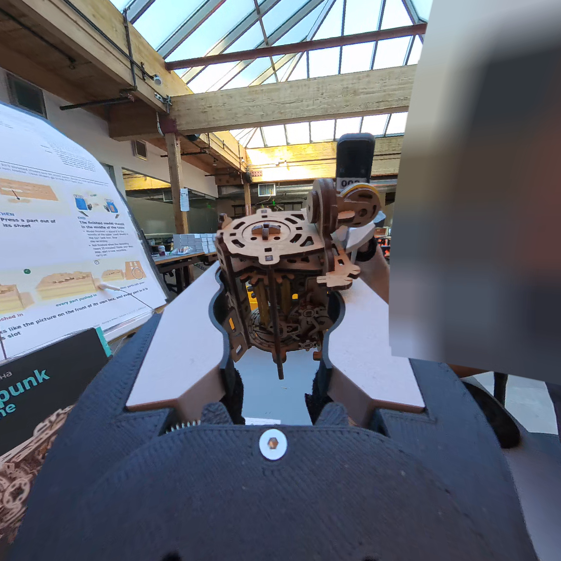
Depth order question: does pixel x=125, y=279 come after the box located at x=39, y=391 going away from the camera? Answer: Yes
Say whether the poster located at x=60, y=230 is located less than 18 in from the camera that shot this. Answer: Yes
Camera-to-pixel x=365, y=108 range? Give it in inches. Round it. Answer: 152
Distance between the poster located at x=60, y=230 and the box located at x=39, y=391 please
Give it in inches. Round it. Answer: 9
